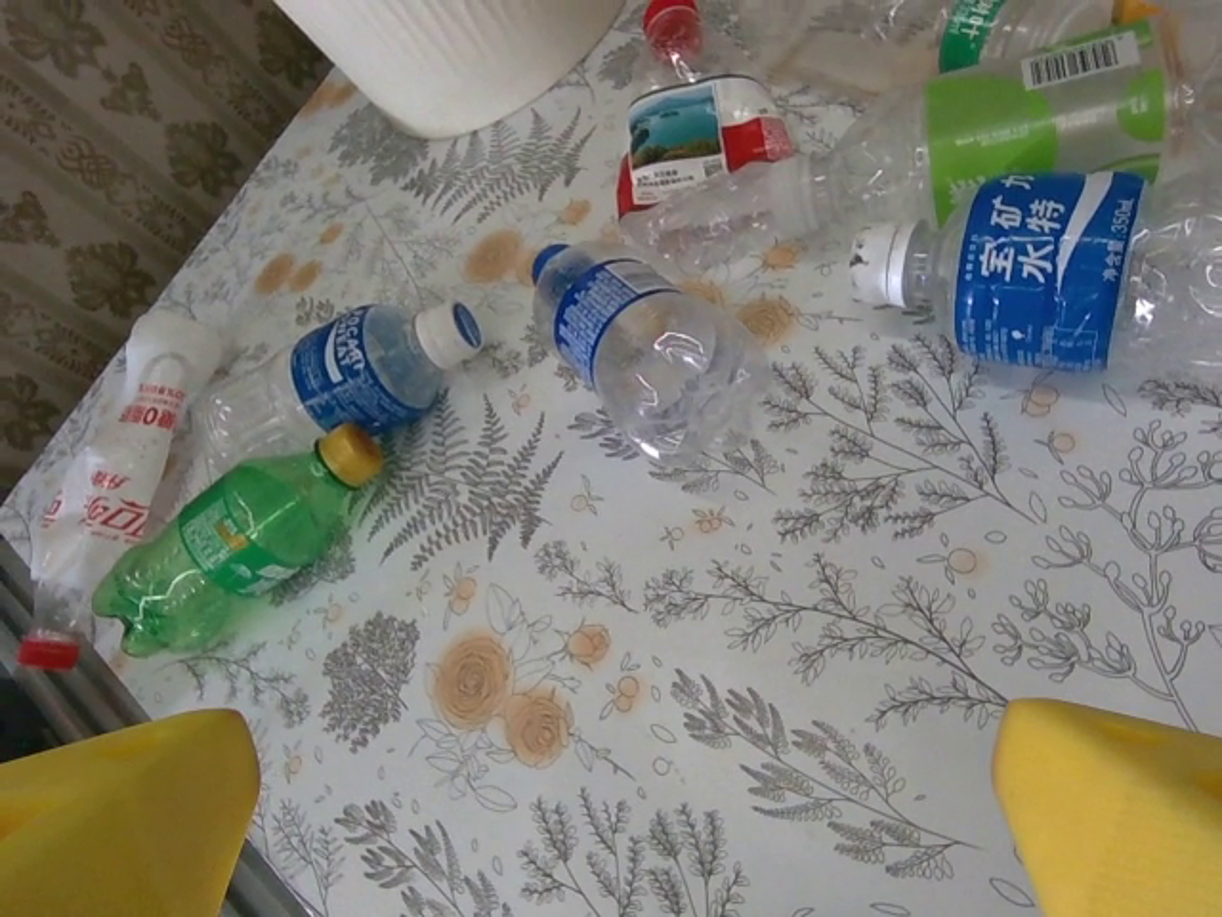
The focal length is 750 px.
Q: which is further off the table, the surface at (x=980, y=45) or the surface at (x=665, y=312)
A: The surface at (x=665, y=312)
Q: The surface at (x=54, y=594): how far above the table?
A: ~27 millimetres
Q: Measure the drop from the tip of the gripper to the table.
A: ~179 millimetres
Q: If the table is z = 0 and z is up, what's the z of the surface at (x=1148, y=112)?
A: ~51 millimetres
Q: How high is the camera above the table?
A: ~268 millimetres
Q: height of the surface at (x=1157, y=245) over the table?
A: ~56 millimetres
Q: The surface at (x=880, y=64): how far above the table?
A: ~20 millimetres
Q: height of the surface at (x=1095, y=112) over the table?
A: ~54 millimetres
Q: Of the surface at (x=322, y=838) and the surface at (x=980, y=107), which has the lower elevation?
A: The surface at (x=322, y=838)
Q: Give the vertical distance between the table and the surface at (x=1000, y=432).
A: ~0 millimetres
